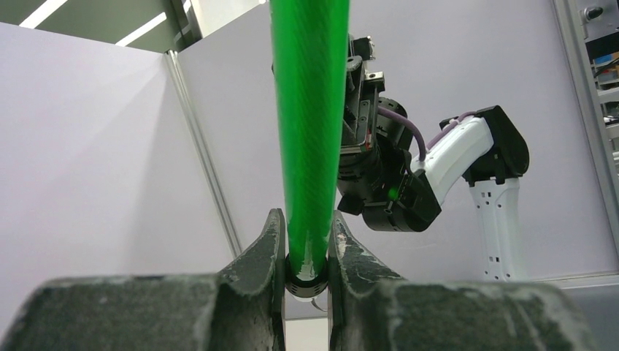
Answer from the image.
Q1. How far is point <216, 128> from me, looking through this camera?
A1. approximately 1.02 m

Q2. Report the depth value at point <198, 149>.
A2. approximately 1.04 m

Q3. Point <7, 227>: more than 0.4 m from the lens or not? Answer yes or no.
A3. yes

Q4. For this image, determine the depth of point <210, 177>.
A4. approximately 1.05 m

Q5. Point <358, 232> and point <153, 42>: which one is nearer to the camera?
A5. point <358, 232>

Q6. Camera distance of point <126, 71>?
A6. approximately 0.85 m

